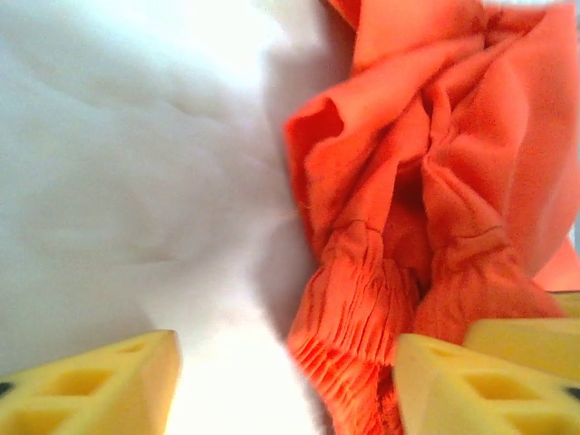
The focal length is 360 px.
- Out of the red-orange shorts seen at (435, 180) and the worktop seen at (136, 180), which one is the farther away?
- The red-orange shorts.
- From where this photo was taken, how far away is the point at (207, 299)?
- 10.9 cm.
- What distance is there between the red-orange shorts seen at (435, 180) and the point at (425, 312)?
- 4.6 cm.
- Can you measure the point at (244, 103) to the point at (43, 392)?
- 9.5 cm.
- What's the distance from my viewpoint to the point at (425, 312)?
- 11.8 cm.
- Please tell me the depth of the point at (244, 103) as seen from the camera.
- 12.0 cm.
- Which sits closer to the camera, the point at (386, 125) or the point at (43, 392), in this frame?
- The point at (43, 392).
